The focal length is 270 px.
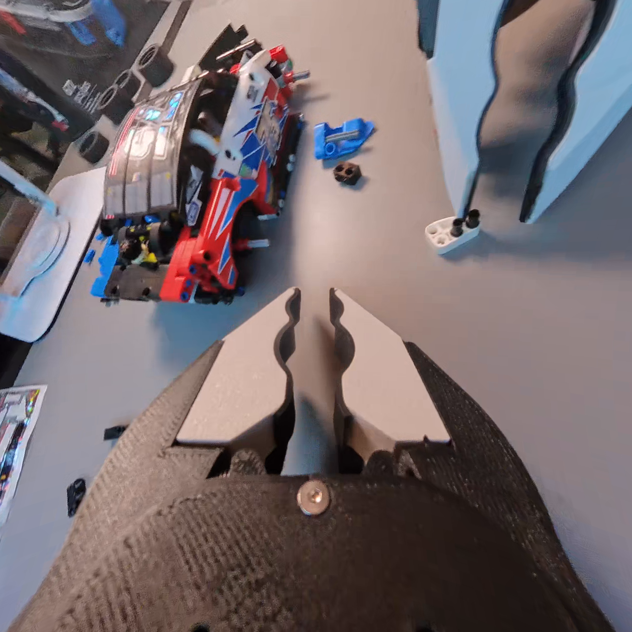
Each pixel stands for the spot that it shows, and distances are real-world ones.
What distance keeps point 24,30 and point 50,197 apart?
0.190 metres

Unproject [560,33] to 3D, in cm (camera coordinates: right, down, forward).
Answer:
(13.9, -16.0, 15.1)

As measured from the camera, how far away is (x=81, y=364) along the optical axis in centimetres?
23.9

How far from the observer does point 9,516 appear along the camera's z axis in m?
0.217

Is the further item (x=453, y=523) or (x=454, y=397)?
(x=454, y=397)

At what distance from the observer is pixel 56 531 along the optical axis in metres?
0.192

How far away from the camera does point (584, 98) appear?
8.8 cm

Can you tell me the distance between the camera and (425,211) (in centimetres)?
15.3

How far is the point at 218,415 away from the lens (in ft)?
0.227

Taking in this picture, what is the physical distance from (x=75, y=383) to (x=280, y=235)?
0.226 meters

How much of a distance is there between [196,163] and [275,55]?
14.0 cm

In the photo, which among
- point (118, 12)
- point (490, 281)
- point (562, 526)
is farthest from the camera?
point (118, 12)

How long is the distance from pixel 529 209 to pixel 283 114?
185mm

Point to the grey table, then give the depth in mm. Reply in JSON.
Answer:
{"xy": [376, 273], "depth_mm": 154}

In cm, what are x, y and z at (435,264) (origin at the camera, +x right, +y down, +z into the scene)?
(6.4, -2.7, 14.2)

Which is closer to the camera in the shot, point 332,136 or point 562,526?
point 562,526

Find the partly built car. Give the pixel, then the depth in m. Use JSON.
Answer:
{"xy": [191, 177], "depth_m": 0.150}

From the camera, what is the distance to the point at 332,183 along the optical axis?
7.33 inches

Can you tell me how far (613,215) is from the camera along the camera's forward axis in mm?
117
